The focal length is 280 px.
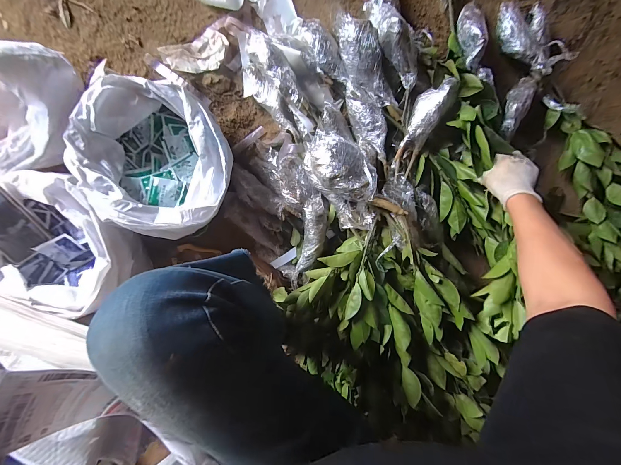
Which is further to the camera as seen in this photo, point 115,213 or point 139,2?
point 139,2

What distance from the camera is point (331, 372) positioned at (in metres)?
0.680

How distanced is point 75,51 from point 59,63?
14.5cm

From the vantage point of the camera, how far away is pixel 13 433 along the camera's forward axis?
261 millimetres

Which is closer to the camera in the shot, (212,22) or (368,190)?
(368,190)

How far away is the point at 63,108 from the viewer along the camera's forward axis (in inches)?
21.00

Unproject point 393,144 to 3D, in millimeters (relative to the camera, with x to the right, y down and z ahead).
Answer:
(182, -195, 613)

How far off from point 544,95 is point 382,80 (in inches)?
15.28

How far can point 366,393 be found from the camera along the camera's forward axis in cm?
57.2

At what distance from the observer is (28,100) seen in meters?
0.474

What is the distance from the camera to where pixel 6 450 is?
253mm

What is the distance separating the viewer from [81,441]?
16.57 inches

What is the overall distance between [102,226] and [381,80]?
630mm

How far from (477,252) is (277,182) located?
487mm

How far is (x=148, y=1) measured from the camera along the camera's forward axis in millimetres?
610

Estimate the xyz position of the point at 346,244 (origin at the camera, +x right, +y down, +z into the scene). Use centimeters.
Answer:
(7.7, 2.5, 60.6)

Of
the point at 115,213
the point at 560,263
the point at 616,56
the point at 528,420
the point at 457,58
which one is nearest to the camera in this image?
the point at 528,420

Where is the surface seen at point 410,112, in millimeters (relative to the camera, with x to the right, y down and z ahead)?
(214, -258, 598)

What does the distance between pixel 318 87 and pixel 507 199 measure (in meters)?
0.455

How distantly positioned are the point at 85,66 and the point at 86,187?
0.334m

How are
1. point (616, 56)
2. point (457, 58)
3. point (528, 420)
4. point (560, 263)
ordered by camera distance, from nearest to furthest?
1. point (528, 420)
2. point (560, 263)
3. point (457, 58)
4. point (616, 56)

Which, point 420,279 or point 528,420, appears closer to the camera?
point 528,420

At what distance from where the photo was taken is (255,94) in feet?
2.084
